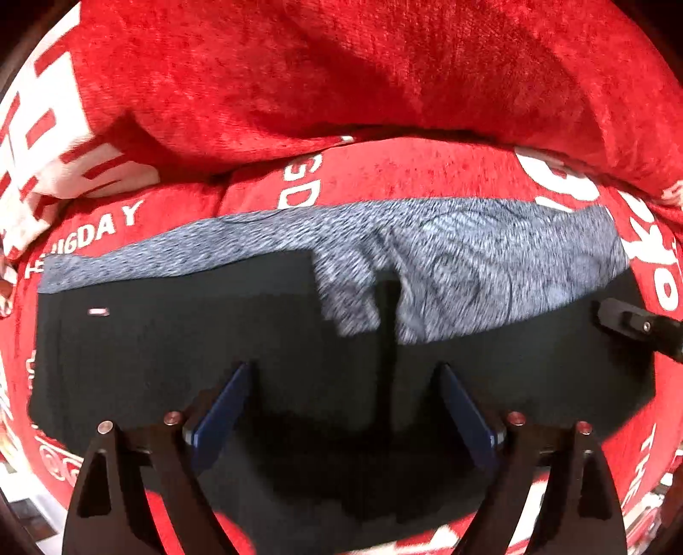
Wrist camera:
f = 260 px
How far apart, point to point, are the surface at [269, 244] and the surface at [384, 398]?
Answer: 0.104 meters
How far apart, point to point, are the surface at [259, 333] and the surface at [386, 227]?
Answer: 0.091 meters
How far apart, point to point, are the surface at [233, 176] and the surface at [246, 169]?
Answer: 0.015 meters
Which one is deeper in the image, the surface at [384, 398] or the surface at [233, 176]?
Answer: the surface at [233, 176]
